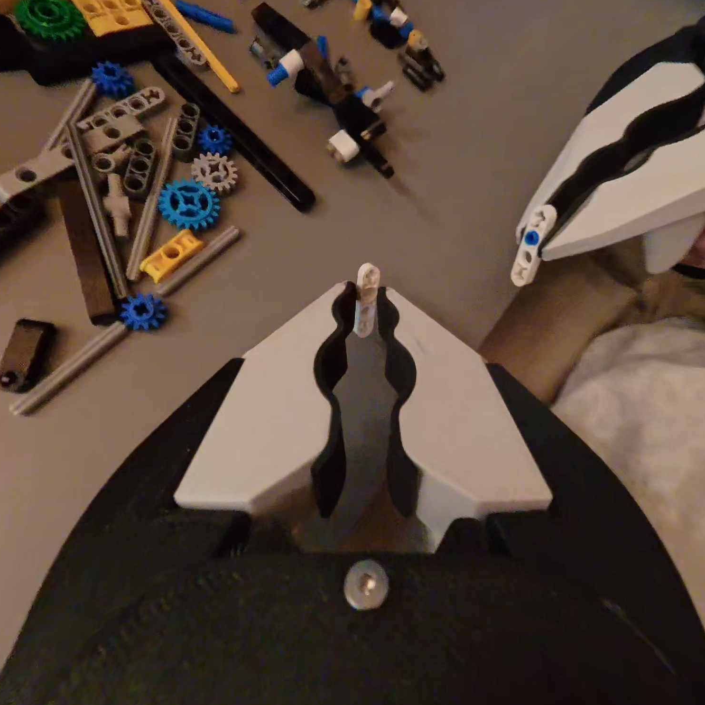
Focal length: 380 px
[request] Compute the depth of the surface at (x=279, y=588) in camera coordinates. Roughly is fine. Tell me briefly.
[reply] About 0.05 metres.
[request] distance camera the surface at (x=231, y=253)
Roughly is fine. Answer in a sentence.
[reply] Its depth is about 0.16 metres.
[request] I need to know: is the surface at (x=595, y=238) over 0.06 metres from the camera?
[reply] Yes.
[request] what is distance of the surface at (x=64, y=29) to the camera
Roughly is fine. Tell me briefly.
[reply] Looks like 0.14 metres.
